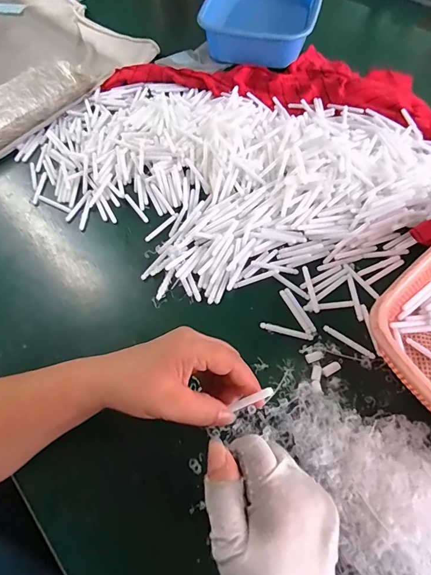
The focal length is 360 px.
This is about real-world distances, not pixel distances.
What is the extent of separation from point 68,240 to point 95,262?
5.7cm

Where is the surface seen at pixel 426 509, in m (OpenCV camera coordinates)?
(0.171, 0.177, 0.321)

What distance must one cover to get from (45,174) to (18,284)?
18.4 centimetres

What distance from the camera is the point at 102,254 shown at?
0.467m

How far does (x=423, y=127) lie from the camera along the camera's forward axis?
521 millimetres

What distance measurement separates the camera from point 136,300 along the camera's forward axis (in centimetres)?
44.1

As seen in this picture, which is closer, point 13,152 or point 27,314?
point 27,314

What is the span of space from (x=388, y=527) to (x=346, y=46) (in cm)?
94.3

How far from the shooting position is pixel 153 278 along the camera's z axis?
449 mm

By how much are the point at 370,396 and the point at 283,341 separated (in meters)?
0.100

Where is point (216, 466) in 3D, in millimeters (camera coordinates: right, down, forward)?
(0, 120, 263)

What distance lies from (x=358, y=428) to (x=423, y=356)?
107 millimetres

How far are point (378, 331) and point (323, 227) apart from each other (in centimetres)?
16.9

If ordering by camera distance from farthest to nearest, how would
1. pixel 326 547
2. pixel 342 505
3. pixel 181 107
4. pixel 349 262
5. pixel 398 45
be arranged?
pixel 398 45
pixel 181 107
pixel 349 262
pixel 342 505
pixel 326 547

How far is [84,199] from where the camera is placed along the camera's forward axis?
49.9 cm

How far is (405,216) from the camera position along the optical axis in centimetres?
45.5

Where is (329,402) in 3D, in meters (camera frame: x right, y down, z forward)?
(0.113, 0.112, 0.379)

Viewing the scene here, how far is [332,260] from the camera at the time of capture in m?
0.454

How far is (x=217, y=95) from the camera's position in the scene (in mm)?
585

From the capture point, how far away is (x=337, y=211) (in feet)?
1.546

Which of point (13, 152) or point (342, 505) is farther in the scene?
point (13, 152)

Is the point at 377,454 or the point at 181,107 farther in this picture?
the point at 181,107

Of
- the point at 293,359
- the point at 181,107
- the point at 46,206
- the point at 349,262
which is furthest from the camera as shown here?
the point at 181,107
